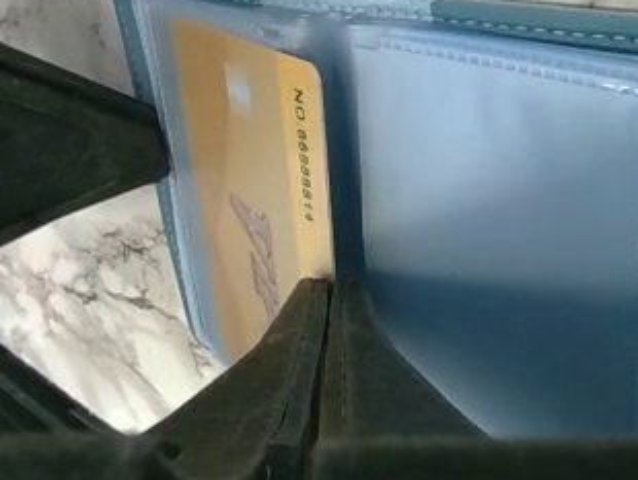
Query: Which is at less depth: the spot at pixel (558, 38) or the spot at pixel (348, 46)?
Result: the spot at pixel (558, 38)
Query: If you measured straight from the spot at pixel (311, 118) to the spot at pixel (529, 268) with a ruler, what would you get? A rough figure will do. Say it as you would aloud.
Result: five centimetres
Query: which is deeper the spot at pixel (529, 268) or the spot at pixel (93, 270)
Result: the spot at pixel (93, 270)
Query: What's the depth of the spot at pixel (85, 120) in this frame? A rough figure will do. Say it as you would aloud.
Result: eighteen centimetres
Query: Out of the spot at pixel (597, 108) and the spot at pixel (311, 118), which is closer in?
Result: the spot at pixel (597, 108)
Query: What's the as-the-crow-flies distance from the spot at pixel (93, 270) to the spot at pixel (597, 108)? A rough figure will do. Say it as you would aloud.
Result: twenty-two centimetres
